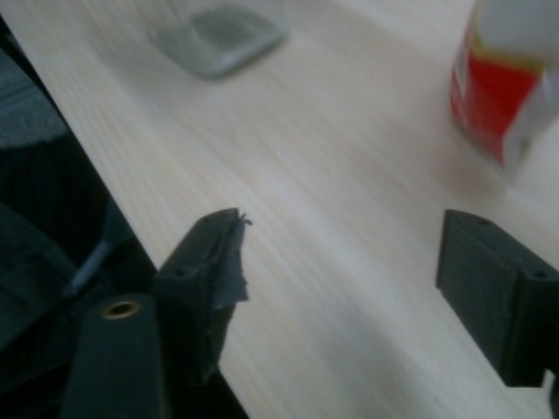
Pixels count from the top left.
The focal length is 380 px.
farther of the spot at <310, 166> and the spot at <9, 339>: the spot at <9, 339>
closest between the spot at <93, 119> and the spot at <159, 295>: the spot at <159, 295>
lens-to-spot at <261, 323> distance: 141 mm
distance camera to the spot at <552, 88>: 120 mm
the spot at <294, 201> z-depth: 169 mm
est. distance the spot at <294, 201> to the spot at <552, 88>: 105 mm
d(the spot at <93, 119>, the spot at <159, 295>): 170 mm
